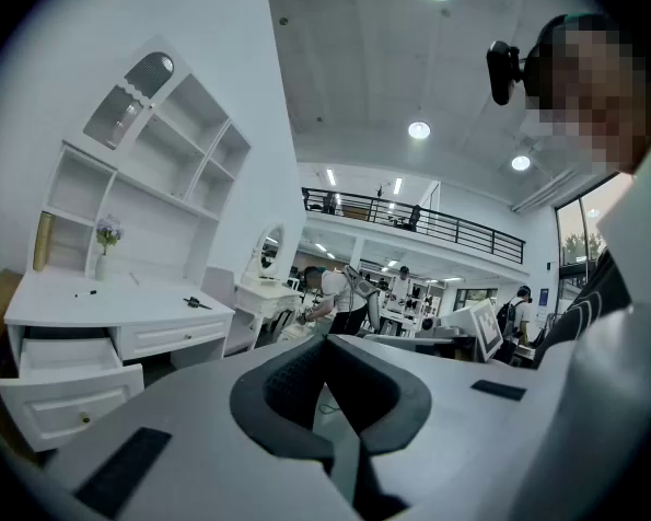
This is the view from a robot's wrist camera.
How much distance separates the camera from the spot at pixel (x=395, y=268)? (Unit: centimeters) Approx. 596.1 centimeters.
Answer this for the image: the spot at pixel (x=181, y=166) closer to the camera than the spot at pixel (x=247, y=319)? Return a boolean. True
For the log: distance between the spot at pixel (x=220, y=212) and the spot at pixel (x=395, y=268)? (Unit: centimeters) Approx. 602.6 centimeters.
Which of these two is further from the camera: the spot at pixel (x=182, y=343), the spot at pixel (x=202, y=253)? The spot at pixel (x=202, y=253).
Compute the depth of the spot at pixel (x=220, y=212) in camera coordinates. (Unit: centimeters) Approx. 103.7 centimeters.
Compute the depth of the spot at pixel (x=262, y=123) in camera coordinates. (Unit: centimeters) Approx. 133.9 centimeters.
